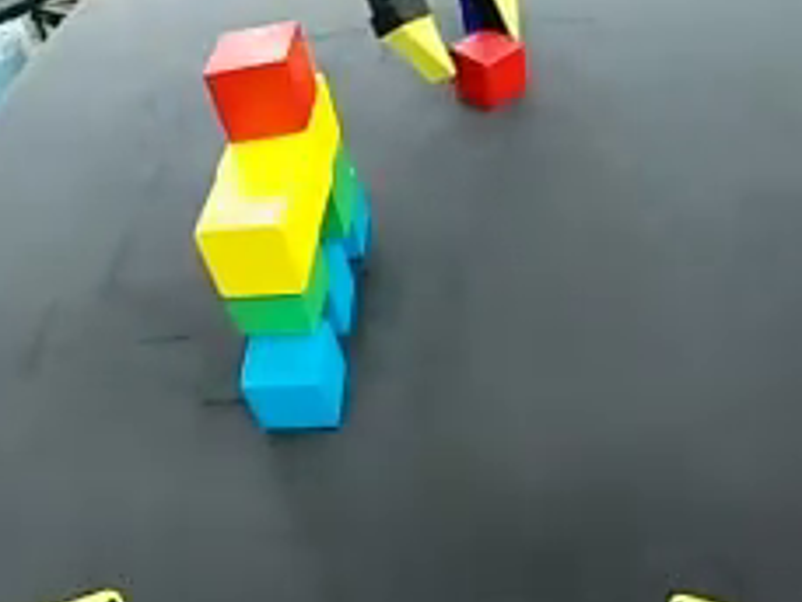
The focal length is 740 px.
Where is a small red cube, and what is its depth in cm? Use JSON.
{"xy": [492, 61], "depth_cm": 37.2}
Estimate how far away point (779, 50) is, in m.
0.391
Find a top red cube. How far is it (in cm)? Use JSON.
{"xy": [260, 75], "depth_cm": 23.0}
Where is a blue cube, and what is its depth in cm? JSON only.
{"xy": [292, 372], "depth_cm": 25.9}
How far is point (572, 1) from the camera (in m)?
0.463
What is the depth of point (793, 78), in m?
0.370
